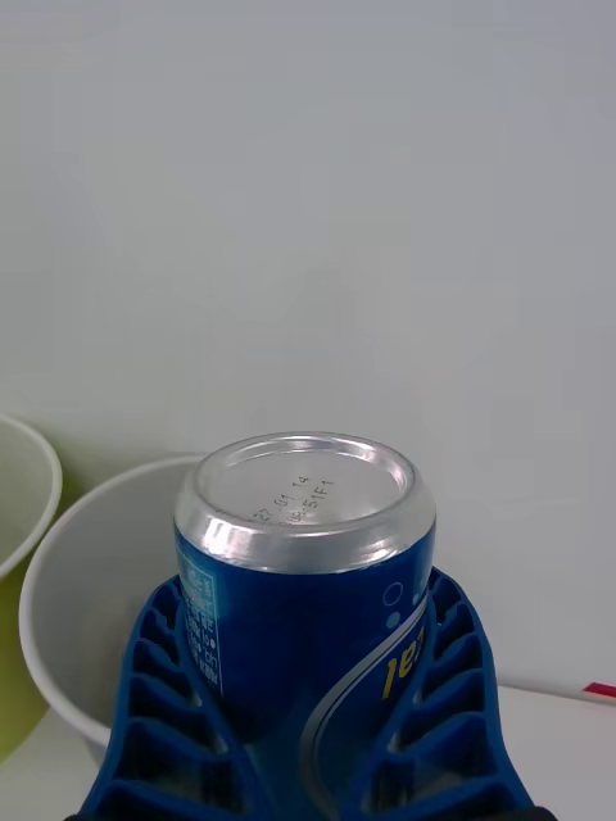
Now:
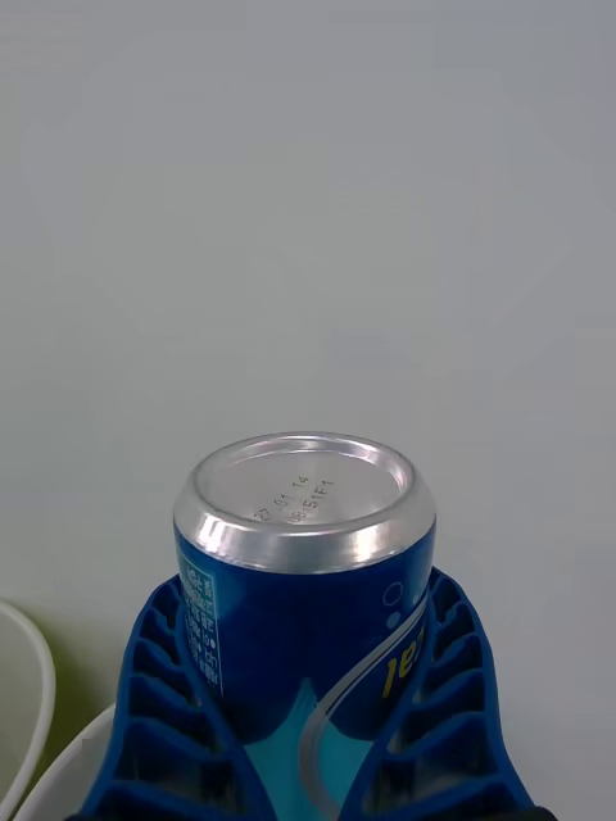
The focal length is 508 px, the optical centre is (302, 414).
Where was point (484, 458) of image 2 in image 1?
[386, 313]
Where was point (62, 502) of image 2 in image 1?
[62, 341]
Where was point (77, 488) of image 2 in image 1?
[75, 329]
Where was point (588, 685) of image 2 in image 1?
[455, 489]
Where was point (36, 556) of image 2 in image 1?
[41, 386]
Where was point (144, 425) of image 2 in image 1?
[130, 278]
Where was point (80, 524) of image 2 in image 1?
[77, 359]
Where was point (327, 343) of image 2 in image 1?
[274, 217]
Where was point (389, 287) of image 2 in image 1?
[321, 176]
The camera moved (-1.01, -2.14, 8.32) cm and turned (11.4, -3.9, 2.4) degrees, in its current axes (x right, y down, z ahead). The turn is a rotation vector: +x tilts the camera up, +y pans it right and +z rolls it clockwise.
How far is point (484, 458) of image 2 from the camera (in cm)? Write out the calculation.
Same point in image 1: (386, 313)
Lens distortion: small
Corrected for the turn = (386, 313) rotated by (-11.4, 3.9, -2.4) degrees = (418, 411)
Parallax in x = 418 - 484 = -66 px
Pixels from centre = 418 - 302 = 116 px
Depth = (focal length · move right - pixels from centre · move ahead) / parallax = (508 · (-1.01) - 116 · 8.32) / (-66) = (-513.08 - 965.12) / (-66) = -1478.2 / (-66) = 22.4 cm
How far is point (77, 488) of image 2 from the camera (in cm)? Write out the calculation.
Same point in image 1: (75, 329)
Lens distortion: small
Corrected for the turn = (75, 329) rotated by (-11.4, 3.9, -2.4) degrees = (117, 440)
Parallax in y = 440 - 488 = -48 px
Pixels from centre = 440 - 414 = 26 px
Depth = (focal length · move down - pixels from centre · move ahead) / parallax = (508 · (-2.14) - 26 · 8.32) / (-48) = (-1087.12 - 216.32) / (-48) = -1303.44 / (-48) = 27.2 cm
